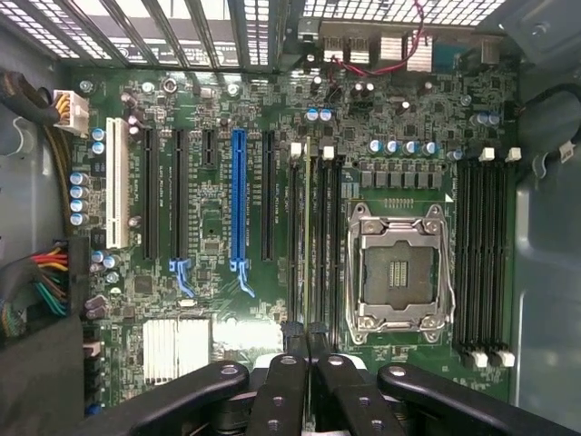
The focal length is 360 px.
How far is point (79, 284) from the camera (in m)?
0.23
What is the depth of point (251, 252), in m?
0.26
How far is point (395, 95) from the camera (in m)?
0.26
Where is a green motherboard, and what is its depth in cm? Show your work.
Position in the image: (320, 165)
Opposite edges: (91, 237), (457, 237)
Apparent span = 457 - 91 = 366 px
Actual span ~ 26.2 cm
Distance = focal length * actual span / apparent span = 360 * 26.2 / 366 = 25.8 cm
